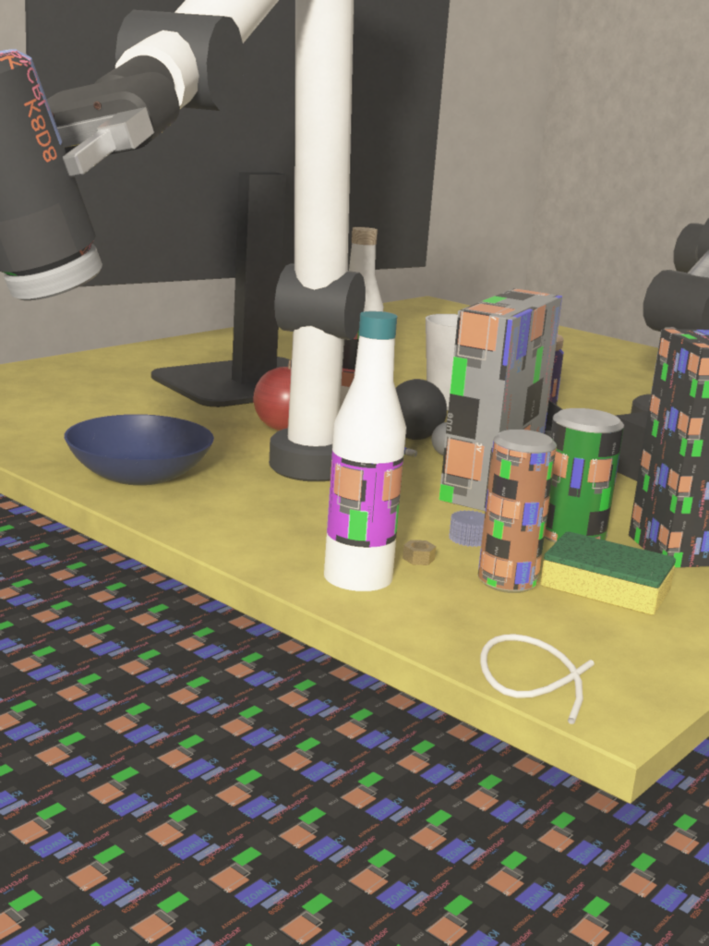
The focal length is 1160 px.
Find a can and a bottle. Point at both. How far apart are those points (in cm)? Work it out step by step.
Can: pixel (516, 510), depth ≈ 97.3 cm
Bottle: pixel (366, 466), depth ≈ 94.8 cm
Offset across the image ≈ 13.1 cm
Depth offset = 97.3 - 94.8 = 2.5 cm
Total distance = √(offset across the image² + depth offset²) = √(13.1² + 2.5²) = 13.3 cm
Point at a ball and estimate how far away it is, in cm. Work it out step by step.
Pixel: (421, 407)
Opposite edges: (417, 379), (429, 436)
Size in the image = √((429 - 417)² + (436 - 379)²) = 58 px
Actual size ≈ 6.8 cm
Distance = focal length · actual size / size in the image = 1160 · 6.8 / 58 = 136.0 cm
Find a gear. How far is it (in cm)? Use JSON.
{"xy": [466, 527], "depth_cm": 109.0}
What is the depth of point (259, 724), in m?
2.525
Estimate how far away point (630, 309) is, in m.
5.183
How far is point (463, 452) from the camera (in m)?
1.177
